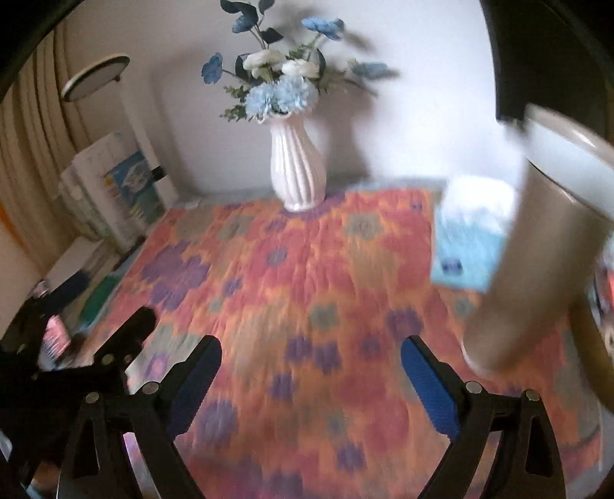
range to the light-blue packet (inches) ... 7.3
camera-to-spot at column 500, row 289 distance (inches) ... 4.6
